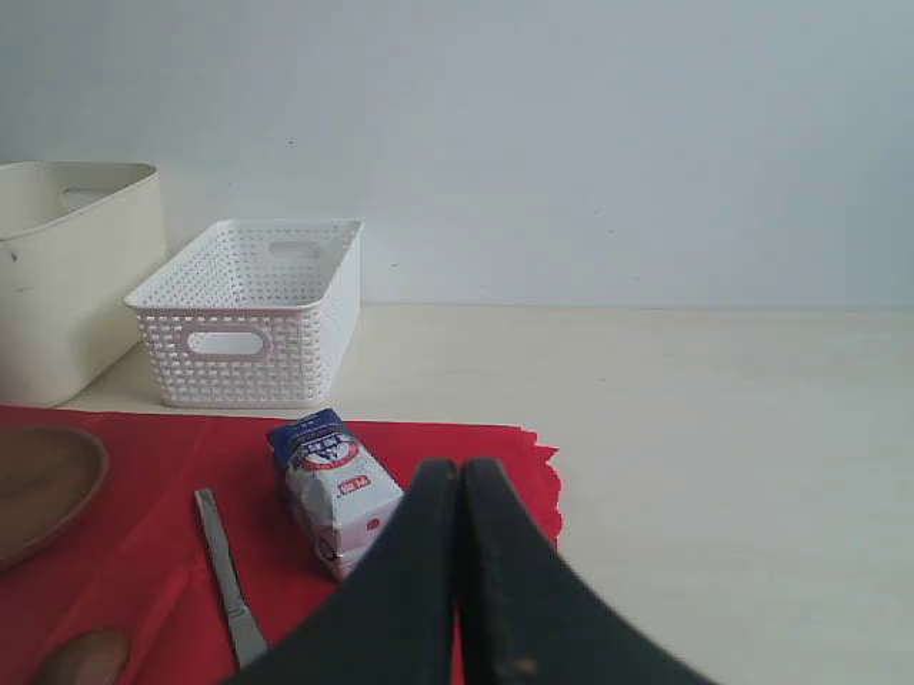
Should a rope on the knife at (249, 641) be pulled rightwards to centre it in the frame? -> yes
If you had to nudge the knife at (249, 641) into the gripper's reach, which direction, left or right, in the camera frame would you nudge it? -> right
